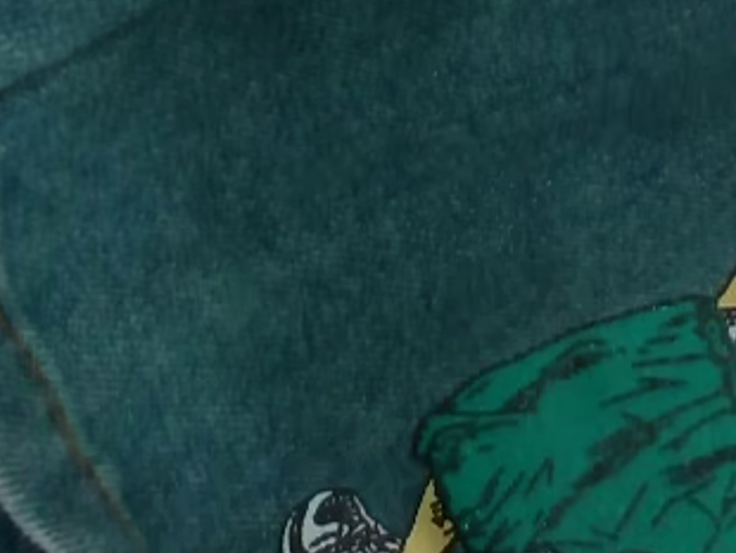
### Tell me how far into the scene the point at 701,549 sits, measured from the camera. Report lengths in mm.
~225 mm

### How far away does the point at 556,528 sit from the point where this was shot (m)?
~0.215 m

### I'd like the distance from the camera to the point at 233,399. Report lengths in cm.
~19.3 cm

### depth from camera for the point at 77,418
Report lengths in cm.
~18.2 cm

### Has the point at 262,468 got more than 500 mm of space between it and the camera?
no

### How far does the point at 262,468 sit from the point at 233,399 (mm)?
~11 mm

